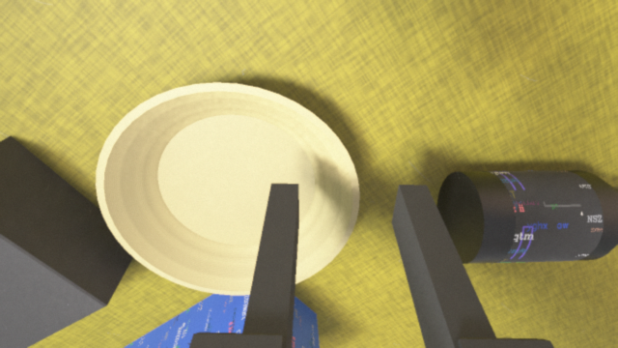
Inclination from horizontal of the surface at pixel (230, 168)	0°
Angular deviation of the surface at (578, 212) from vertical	48°
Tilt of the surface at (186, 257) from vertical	41°
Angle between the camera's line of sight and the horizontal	59°
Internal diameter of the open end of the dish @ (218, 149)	0.12m
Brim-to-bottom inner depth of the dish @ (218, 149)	0.02m
